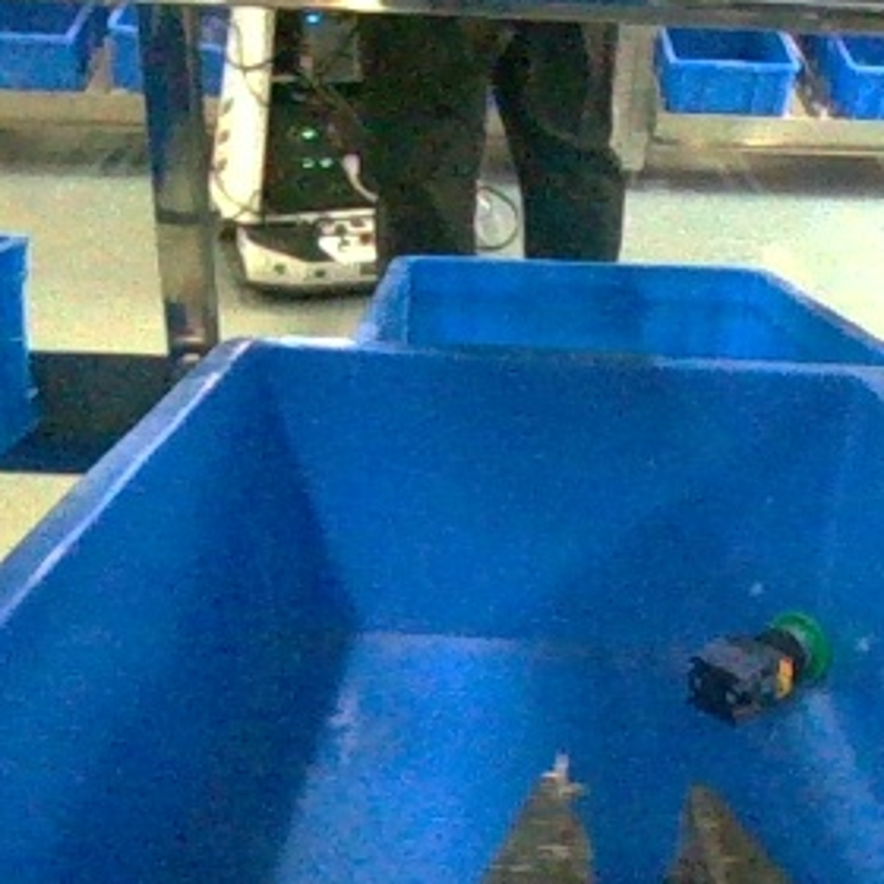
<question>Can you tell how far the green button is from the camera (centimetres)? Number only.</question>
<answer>65.1</answer>
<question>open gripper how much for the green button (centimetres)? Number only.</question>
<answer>4.1</answer>
